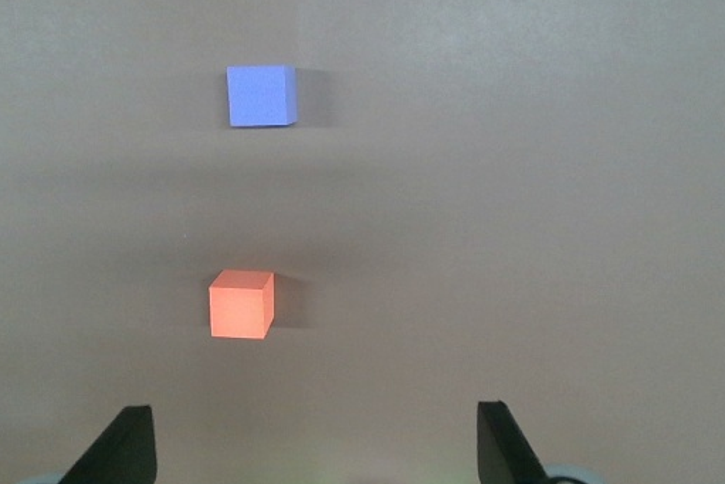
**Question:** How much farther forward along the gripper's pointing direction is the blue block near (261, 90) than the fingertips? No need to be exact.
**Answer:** Around 41 centimetres to go.

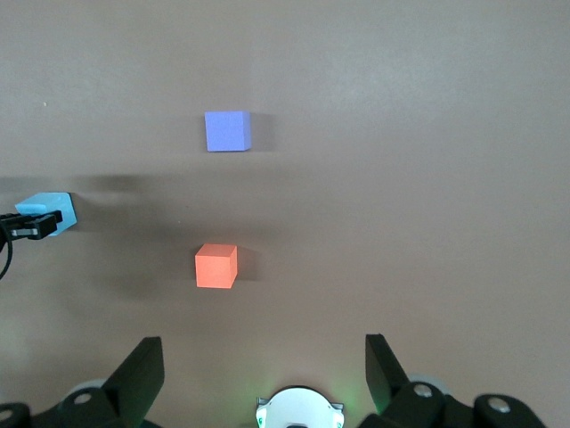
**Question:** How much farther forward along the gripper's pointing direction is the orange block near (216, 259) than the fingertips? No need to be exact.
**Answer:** Around 43 centimetres to go.

